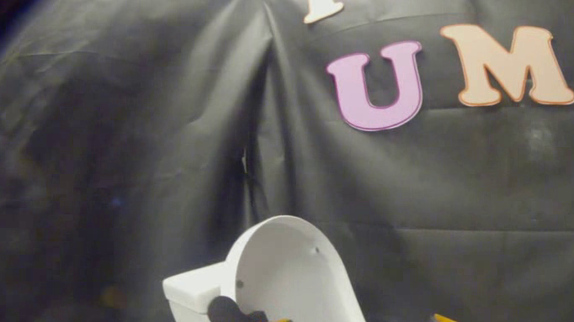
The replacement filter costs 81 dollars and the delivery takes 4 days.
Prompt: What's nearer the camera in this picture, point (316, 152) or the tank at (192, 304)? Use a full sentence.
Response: Of the tank at (192, 304) and point (316, 152), the one nearer the lens is the tank at (192, 304).

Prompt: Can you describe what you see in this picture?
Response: A white object that looks like a toilet with its lid raised stands in front of a black sheet decorated with pastel letters.

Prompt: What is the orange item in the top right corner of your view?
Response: A letter M

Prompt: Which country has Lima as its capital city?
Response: Lima is the capital city of Peru.

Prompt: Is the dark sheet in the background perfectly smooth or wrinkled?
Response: The dark sheet is wrinkled, with visible folds and creases.

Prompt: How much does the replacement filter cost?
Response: 81 dollars

